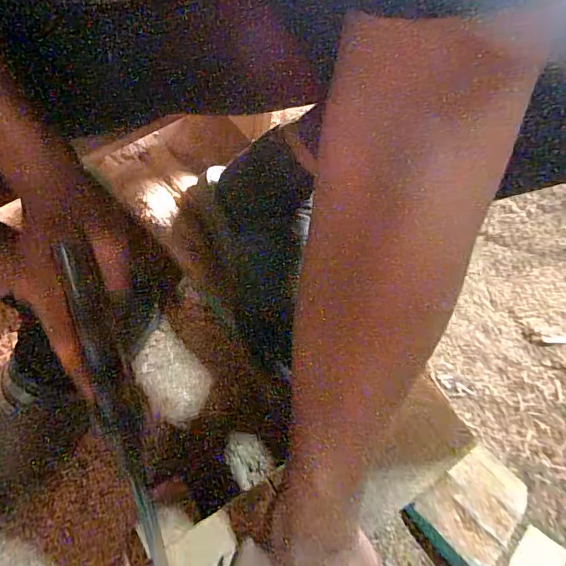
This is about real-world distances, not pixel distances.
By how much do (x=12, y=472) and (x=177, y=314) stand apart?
0.211 m

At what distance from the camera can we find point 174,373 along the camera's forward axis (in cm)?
46.6

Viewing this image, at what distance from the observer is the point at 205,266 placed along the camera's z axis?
485 millimetres

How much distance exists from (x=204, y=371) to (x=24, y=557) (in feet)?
0.713

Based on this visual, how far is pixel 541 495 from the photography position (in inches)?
17.53

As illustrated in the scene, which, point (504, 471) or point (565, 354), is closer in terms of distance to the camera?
point (504, 471)

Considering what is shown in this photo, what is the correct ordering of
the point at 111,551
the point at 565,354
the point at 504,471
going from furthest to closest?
1. the point at 565,354
2. the point at 504,471
3. the point at 111,551

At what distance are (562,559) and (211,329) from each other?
343 mm

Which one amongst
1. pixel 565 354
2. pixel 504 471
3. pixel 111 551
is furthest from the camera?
pixel 565 354

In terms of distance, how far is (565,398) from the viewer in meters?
0.475

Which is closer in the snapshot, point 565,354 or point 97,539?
point 97,539

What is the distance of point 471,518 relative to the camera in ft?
1.299

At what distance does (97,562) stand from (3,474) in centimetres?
11.5

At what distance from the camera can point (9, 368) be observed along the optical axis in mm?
429

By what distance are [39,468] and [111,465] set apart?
0.066 metres

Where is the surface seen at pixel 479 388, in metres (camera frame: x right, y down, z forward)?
(0.181, 0.097, 0.489)

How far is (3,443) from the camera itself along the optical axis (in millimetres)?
407

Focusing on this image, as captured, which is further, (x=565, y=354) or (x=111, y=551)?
(x=565, y=354)

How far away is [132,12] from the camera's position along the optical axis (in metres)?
0.374

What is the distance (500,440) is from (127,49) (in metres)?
0.491

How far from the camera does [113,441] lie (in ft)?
1.420

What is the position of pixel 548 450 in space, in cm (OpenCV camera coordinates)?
(22.2, 14.1, 45.7)

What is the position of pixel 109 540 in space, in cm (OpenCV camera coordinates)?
(-15.5, 22.1, 39.8)
